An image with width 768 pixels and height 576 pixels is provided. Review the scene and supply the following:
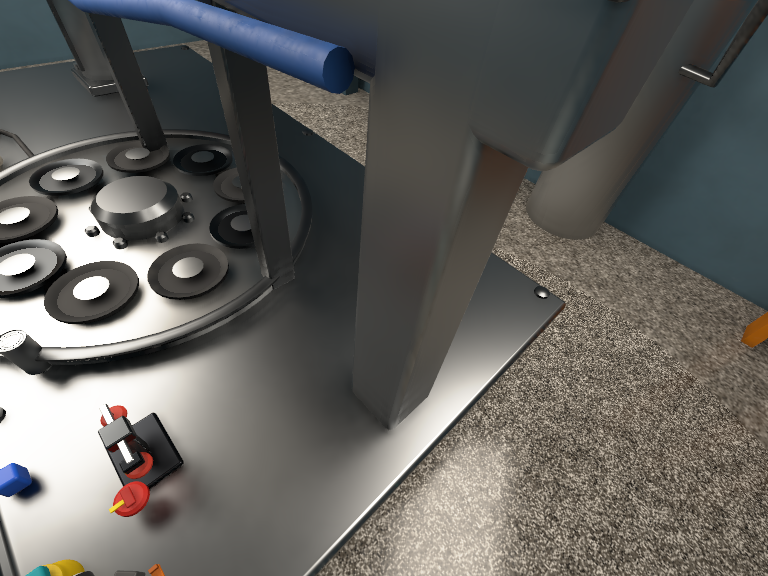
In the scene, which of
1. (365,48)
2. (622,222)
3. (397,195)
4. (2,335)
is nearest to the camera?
(365,48)

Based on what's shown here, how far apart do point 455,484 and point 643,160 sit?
8.205 ft

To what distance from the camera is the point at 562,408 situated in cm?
206.3

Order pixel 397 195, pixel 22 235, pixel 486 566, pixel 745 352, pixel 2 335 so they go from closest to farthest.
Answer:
1. pixel 397 195
2. pixel 2 335
3. pixel 22 235
4. pixel 486 566
5. pixel 745 352

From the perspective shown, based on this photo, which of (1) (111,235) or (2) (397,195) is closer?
(2) (397,195)

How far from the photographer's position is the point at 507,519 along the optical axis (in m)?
1.68

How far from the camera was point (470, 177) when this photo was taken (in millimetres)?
417

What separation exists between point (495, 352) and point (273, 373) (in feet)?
2.42

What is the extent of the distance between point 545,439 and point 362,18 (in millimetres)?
2083

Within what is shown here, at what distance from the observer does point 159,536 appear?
2.758 feet

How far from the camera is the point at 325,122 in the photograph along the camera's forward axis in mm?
3997

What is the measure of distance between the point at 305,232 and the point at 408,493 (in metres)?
1.28

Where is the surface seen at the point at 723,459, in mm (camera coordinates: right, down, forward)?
(1821, 920, 1958)

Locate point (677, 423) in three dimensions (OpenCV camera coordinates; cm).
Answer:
(166.4, 76.8, 206.9)

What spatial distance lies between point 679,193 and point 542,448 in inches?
89.63

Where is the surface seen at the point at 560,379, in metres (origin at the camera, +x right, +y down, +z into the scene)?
(1.056, 0.547, 2.183)

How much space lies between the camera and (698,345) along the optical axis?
96.57 inches

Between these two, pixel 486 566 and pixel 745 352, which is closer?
pixel 486 566

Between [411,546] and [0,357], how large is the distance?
5.339ft

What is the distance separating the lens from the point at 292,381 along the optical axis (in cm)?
111.6

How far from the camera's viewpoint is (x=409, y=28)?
37.1 centimetres

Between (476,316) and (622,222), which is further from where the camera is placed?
(622,222)

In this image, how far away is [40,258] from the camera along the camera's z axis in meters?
1.26
